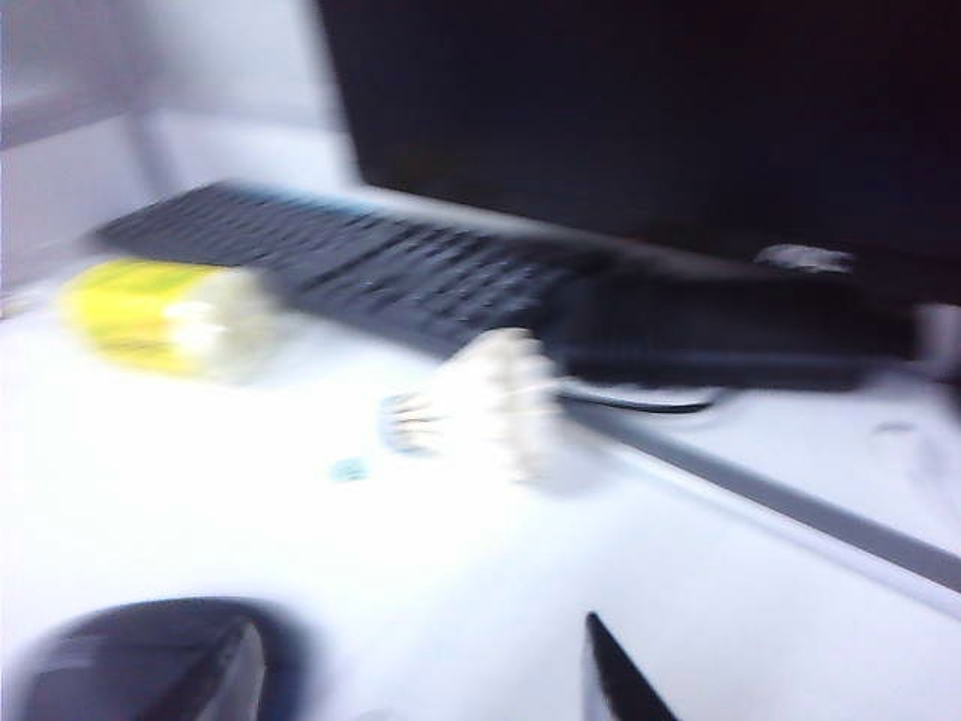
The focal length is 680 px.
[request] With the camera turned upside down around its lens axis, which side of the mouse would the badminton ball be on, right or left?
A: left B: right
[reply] A
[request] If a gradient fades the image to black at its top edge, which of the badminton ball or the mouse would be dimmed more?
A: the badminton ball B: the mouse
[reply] A
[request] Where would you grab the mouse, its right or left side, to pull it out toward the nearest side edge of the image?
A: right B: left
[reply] B
